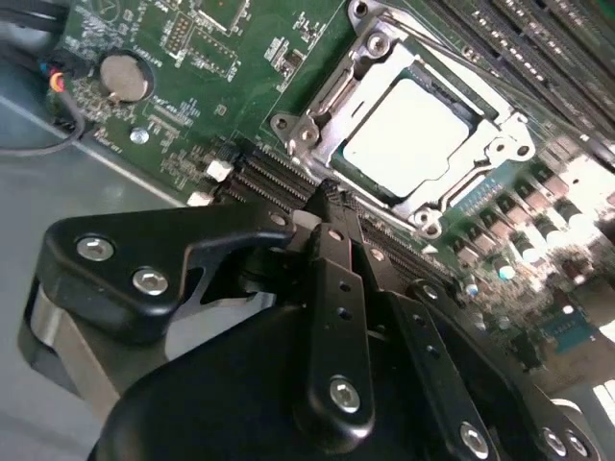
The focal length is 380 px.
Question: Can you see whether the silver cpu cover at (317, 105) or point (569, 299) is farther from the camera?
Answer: point (569, 299)

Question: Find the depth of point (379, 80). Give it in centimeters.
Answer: 15

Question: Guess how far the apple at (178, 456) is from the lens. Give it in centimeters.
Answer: no apple in view

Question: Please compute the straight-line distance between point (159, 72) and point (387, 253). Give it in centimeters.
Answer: 14

